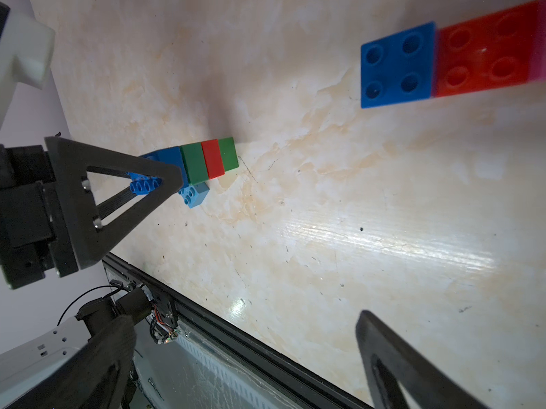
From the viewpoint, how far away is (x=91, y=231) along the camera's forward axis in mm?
120

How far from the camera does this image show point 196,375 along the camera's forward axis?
477mm

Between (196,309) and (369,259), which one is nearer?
(369,259)

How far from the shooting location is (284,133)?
8.37 inches

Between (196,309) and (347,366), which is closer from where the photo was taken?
(347,366)

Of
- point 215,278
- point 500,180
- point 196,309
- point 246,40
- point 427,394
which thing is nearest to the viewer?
point 427,394

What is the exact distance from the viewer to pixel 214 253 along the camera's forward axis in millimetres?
327

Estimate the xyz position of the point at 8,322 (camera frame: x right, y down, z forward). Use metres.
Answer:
(-0.670, 0.282, 0.507)

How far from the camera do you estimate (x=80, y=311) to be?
0.373 meters

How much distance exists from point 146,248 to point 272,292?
0.315m

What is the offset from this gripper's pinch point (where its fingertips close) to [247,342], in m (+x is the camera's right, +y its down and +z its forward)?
(-0.027, 0.140, 0.243)

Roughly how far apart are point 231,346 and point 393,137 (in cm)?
35.7

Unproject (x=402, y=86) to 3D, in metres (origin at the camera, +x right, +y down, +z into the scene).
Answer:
(0.064, -0.056, 0.124)

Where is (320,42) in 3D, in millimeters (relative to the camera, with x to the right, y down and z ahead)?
(35, -114, 175)

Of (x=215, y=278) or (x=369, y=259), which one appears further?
(x=215, y=278)

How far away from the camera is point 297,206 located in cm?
22.8

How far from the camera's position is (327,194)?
0.684 feet

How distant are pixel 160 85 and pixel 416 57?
286mm

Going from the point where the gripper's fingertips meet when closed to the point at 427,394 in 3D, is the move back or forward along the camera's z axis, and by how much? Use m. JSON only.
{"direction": "back", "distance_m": 0.028}

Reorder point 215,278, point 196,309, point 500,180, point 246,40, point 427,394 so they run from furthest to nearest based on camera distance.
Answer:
point 196,309, point 215,278, point 246,40, point 500,180, point 427,394

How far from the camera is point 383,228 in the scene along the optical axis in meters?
0.193

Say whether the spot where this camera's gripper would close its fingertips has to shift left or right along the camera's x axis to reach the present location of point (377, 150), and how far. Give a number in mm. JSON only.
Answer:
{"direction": "right", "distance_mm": 86}

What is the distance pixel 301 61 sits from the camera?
186 millimetres

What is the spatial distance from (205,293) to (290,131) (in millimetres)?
288

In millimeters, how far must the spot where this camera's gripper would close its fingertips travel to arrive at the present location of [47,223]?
114

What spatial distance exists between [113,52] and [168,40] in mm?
146

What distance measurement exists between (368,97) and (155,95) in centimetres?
28.6
